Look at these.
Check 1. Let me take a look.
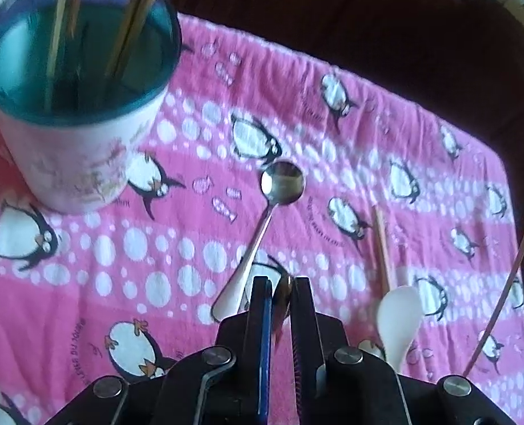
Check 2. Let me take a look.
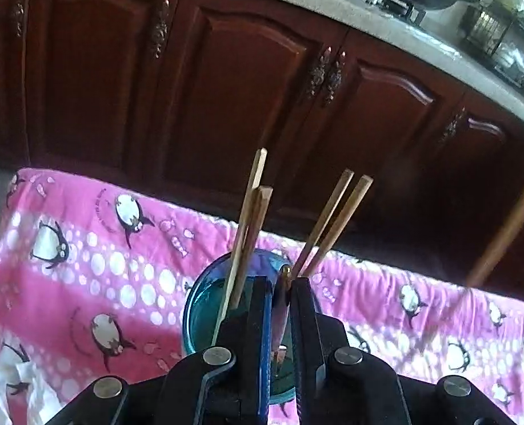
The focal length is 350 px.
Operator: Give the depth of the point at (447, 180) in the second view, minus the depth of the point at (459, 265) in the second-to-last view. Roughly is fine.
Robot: 0.70 metres
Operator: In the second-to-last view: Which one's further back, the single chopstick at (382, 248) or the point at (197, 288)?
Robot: the single chopstick at (382, 248)
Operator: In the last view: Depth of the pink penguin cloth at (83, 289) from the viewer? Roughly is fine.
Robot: 0.34 metres
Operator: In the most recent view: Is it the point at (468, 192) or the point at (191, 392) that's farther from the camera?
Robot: the point at (468, 192)
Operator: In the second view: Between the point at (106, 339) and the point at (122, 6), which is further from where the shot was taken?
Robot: the point at (122, 6)
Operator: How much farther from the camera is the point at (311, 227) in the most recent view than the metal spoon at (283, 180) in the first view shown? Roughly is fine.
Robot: 0.90 metres
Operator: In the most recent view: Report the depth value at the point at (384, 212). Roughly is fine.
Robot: 1.17 metres
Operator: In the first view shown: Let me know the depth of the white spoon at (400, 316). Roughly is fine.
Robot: 0.28 metres
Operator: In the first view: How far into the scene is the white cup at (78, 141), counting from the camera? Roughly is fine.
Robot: 0.16 metres
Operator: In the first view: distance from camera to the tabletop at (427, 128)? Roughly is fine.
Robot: 0.41 metres
